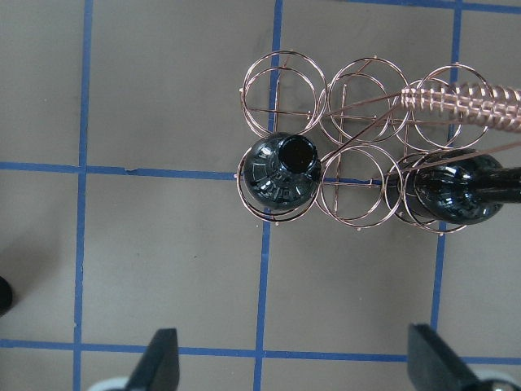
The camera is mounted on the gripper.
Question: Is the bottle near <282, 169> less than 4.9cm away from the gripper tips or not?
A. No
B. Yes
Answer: A

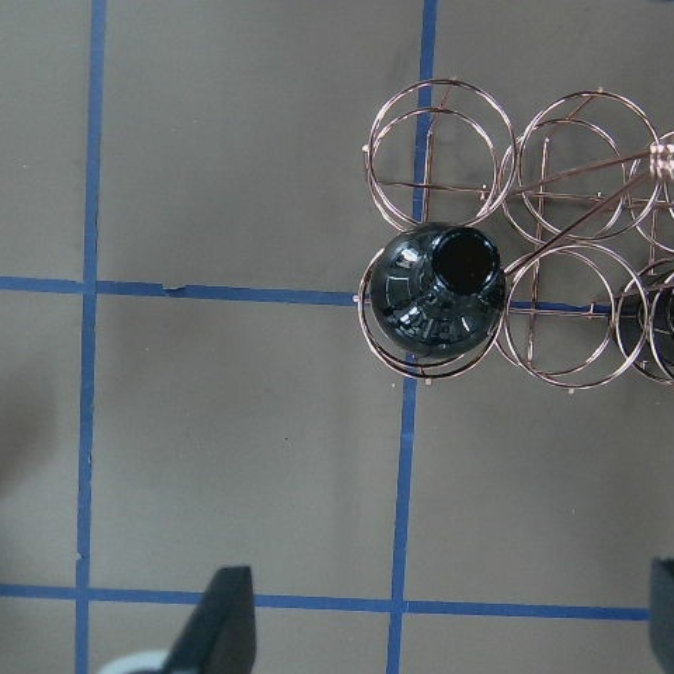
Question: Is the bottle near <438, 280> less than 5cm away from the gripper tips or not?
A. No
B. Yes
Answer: A

